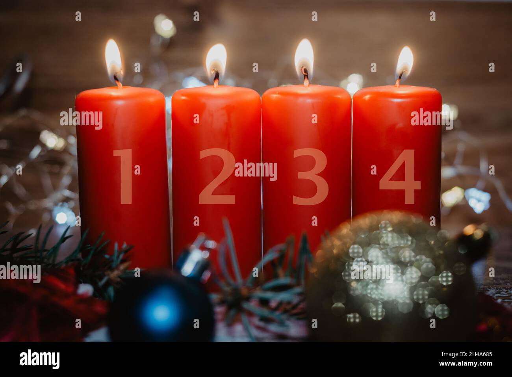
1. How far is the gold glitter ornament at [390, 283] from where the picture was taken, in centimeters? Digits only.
30.7
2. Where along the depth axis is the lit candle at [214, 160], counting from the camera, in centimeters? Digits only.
38.4
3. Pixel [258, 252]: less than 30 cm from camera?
No
